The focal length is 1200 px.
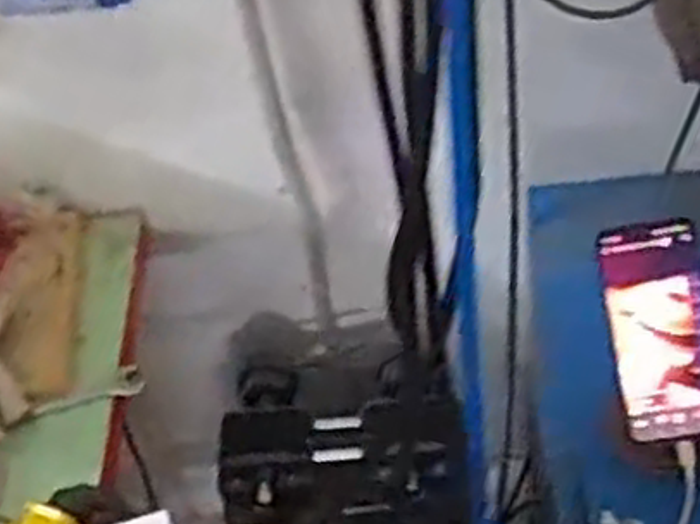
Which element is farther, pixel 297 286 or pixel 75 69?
pixel 297 286

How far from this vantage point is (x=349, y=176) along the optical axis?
1.241 meters

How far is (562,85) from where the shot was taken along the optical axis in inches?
44.31

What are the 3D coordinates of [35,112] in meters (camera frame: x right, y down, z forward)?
(-0.295, -0.140, 1.152)

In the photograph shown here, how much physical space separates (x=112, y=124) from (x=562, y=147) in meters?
0.445

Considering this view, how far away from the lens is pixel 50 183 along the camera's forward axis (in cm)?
121.6

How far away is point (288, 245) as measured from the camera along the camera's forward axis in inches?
51.14

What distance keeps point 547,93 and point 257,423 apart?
0.462 m

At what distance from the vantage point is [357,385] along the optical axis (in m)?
1.319

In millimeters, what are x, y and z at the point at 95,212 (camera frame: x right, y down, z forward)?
(-258, -50, 1242)

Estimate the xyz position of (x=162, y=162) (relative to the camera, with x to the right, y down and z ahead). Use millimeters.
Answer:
(-185, -98, 1208)

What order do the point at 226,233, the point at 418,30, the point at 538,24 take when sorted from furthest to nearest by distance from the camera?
the point at 226,233 > the point at 538,24 > the point at 418,30

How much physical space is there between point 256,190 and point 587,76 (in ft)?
1.165

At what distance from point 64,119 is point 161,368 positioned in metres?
0.340

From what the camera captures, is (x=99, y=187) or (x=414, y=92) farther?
(x=99, y=187)

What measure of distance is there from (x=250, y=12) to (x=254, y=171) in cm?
19.4

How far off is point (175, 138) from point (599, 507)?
1.843 feet

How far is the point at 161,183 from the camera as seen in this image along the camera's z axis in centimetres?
123.0

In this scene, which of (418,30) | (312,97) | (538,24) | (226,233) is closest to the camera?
(418,30)

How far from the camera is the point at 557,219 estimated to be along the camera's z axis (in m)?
1.110

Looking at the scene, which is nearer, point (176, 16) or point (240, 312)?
point (176, 16)

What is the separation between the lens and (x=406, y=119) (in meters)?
0.511

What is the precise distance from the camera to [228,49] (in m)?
1.116
